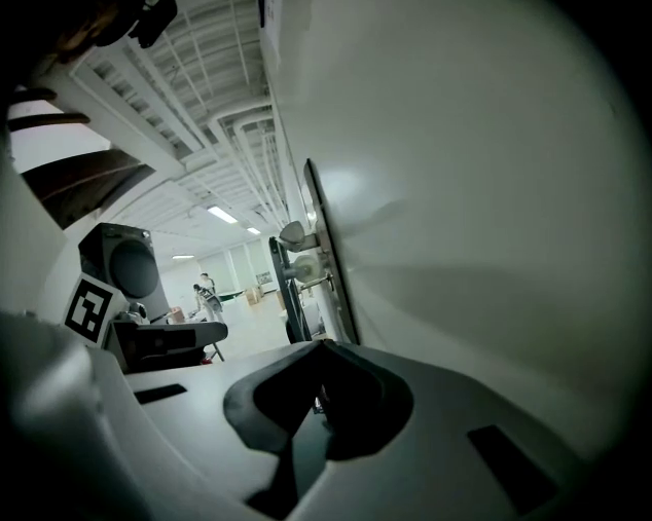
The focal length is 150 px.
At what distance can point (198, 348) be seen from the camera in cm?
13.0

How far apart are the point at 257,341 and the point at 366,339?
9.158ft

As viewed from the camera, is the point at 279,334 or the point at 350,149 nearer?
the point at 350,149

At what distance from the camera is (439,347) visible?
0.07 m

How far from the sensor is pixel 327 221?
0.23 metres

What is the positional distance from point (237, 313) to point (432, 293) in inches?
180.61

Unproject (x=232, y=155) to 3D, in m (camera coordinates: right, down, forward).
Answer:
(-0.953, -1.085, 1.288)

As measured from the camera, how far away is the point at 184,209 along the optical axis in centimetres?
212.2

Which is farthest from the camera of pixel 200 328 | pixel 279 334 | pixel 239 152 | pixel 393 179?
pixel 279 334

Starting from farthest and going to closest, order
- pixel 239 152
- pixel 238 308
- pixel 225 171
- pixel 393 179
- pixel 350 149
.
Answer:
pixel 238 308, pixel 225 171, pixel 239 152, pixel 350 149, pixel 393 179

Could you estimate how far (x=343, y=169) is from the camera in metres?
0.13

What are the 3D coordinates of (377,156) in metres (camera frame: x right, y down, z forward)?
(0.030, -0.061, 0.080)

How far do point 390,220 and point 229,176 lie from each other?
9.389 ft

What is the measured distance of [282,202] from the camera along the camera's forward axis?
3.15 m

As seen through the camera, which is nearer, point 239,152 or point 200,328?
point 200,328

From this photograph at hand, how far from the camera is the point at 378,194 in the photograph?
0.303 feet

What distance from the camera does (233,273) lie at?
513.6cm

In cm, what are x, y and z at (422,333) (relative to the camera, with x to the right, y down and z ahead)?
(6.1, 4.6, 8.4)

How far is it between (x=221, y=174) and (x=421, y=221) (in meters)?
2.80

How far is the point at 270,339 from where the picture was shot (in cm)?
230.4

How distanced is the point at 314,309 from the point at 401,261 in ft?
7.87

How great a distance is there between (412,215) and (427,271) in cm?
3.0

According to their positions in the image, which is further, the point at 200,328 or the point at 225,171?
the point at 225,171
